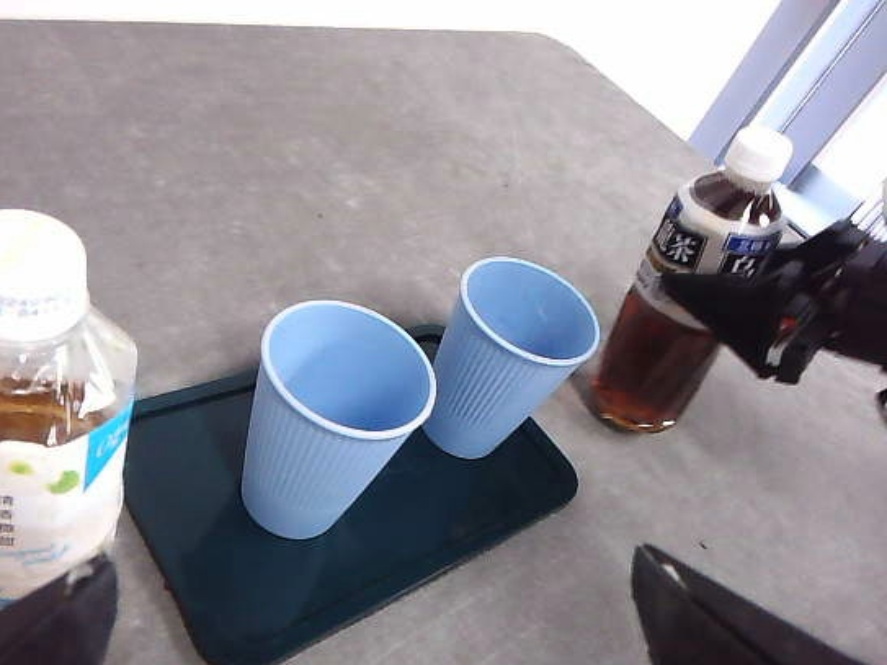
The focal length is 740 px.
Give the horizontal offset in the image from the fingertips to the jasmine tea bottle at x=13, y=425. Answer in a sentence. Laterally, the jasmine tea bottle at x=13, y=425 lies away from the gripper tips by 0.096 m to the left.
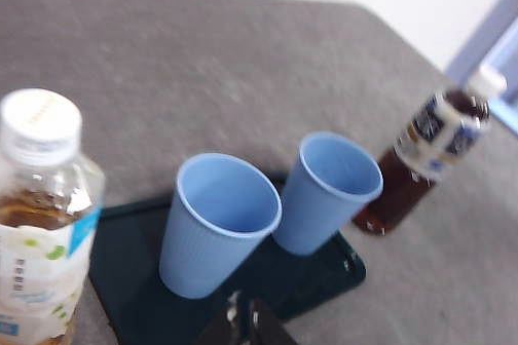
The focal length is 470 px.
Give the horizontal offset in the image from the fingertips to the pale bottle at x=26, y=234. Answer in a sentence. Laterally, the pale bottle at x=26, y=234 lies away from the gripper tips by 0.097 m to the left.
